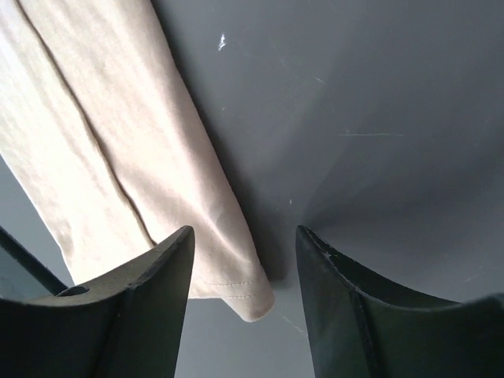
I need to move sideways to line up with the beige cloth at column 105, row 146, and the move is 8.9 cm left.
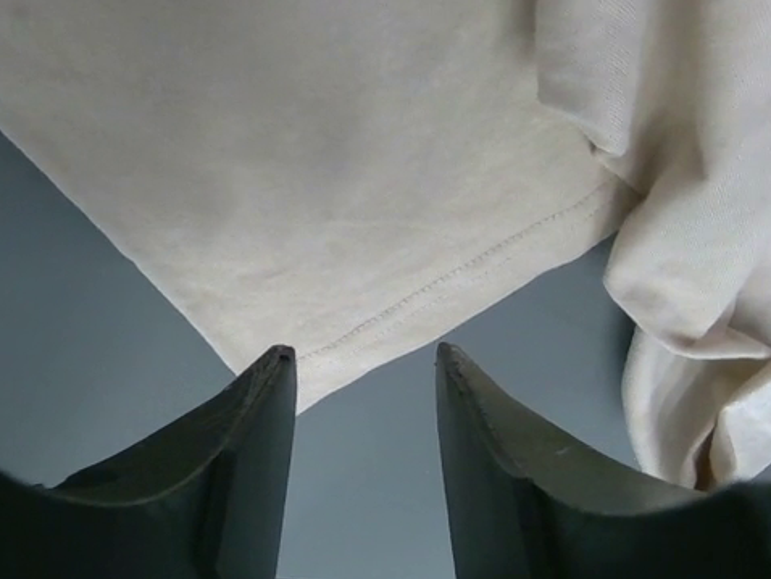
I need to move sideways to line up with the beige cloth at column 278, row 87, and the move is 2.0 cm left.
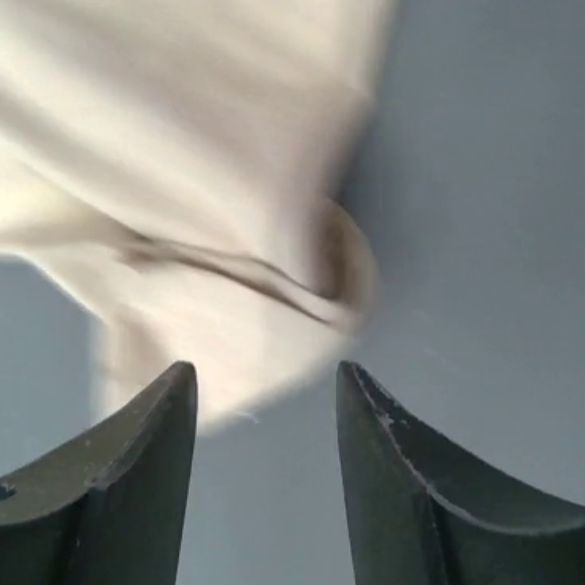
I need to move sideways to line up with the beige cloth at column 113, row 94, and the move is 5.4 cm left.
